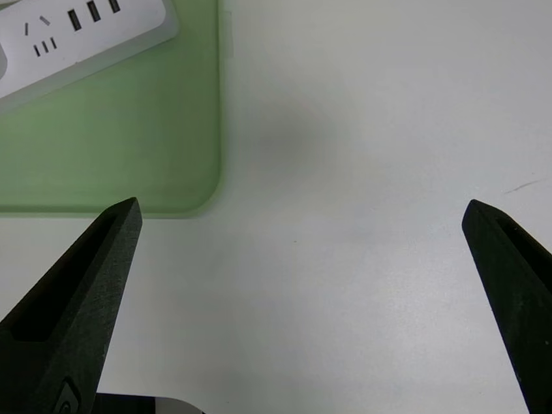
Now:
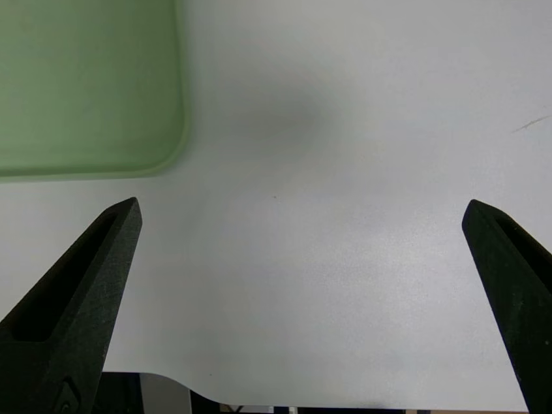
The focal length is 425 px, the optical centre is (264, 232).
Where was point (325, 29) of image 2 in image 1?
[343, 98]
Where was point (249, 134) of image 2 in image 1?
[274, 184]
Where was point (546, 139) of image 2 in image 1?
[534, 198]
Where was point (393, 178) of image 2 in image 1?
[399, 227]
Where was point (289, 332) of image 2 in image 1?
[302, 363]
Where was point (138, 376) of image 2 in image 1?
[153, 403]
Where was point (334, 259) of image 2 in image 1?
[345, 297]
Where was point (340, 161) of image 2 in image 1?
[353, 210]
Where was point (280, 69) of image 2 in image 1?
[304, 130]
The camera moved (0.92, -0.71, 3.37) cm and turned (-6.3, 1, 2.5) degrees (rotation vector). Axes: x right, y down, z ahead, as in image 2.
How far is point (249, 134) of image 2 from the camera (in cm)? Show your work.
Same point in image 1: (274, 184)
Lens distortion: small
Corrected for the turn = (274, 184) rotated by (6.3, -1, -2.5) degrees = (264, 136)
Disparity in x = 264 - 249 = 15 px
Pixels from centre = 264 - 264 = 0 px
Depth = (focal length * move right - pixels from centre * move ahead) / disparity = (425 * 0.92 - 0 * 3.37) / 15 = (391 - 0) / 15 = 391 / 15 = 26.1 cm
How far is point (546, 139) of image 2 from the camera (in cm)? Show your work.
Same point in image 1: (534, 198)
Lens distortion: small
Corrected for the turn = (534, 198) rotated by (6.3, -1, -2.5) degrees = (525, 139)
Disparity in x = 525 - 546 = -21 px
Pixels from centre = 525 - 264 = 261 px
Depth = (focal length * move right - pixels from centre * move ahead) / disparity = (425 * 0.92 - 261 * 3.37) / (-21) = (391 - 879.57) / (-21) = -488.57 / (-21) = 23.3 cm
